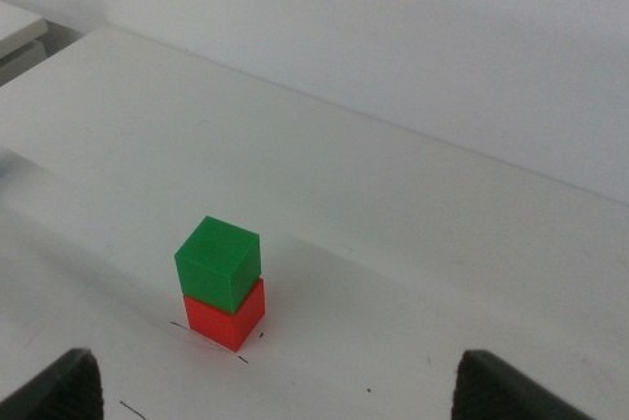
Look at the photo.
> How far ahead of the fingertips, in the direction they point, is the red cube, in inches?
~13.3 inches
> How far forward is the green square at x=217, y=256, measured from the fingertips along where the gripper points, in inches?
~12.6 inches
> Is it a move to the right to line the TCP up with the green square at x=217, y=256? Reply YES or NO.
NO
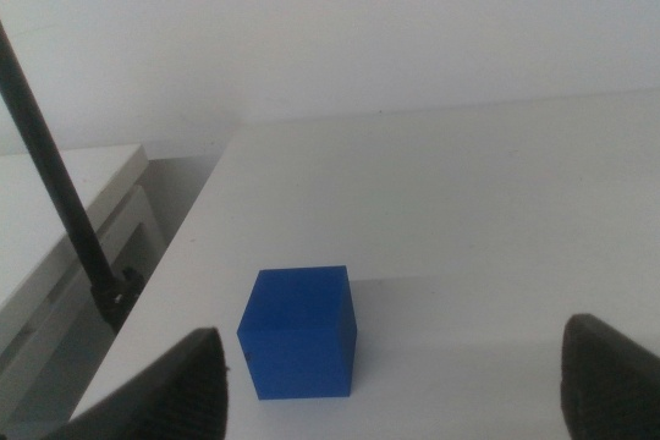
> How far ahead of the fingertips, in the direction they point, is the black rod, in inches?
~10.7 inches
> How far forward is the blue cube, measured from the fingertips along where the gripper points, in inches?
~4.7 inches
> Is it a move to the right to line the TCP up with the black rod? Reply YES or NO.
NO
